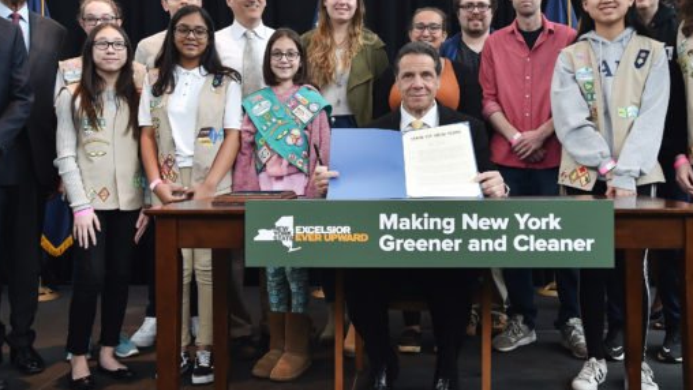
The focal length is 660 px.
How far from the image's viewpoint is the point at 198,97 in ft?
8.81

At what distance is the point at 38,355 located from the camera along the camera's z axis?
2.96m

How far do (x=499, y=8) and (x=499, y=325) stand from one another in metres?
2.39

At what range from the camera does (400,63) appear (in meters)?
2.43

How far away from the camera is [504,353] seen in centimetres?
299

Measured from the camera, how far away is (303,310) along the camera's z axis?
2658 millimetres

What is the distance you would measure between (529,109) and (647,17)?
2.28 feet

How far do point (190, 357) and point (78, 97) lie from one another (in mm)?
1186

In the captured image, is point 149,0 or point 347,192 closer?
point 347,192

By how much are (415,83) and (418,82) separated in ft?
0.04

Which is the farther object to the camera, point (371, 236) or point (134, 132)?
point (134, 132)

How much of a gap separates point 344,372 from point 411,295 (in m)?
0.61

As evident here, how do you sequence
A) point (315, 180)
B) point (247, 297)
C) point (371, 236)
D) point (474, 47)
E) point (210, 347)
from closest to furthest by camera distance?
point (371, 236), point (315, 180), point (210, 347), point (474, 47), point (247, 297)

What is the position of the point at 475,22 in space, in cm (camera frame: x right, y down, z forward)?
(63, -85, 318)

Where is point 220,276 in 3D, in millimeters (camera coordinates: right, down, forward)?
(-434, 281, 2313)

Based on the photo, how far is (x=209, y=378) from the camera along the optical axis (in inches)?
103

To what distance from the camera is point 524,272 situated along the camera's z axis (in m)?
3.13

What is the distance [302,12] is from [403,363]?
113 inches

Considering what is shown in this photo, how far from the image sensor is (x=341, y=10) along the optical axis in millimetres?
2992

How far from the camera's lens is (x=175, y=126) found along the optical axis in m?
2.67

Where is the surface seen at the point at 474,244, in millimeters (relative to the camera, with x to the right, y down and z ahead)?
(307, 120, 1567)

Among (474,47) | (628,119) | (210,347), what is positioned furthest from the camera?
(474,47)

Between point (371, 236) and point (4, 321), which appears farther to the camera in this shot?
point (4, 321)
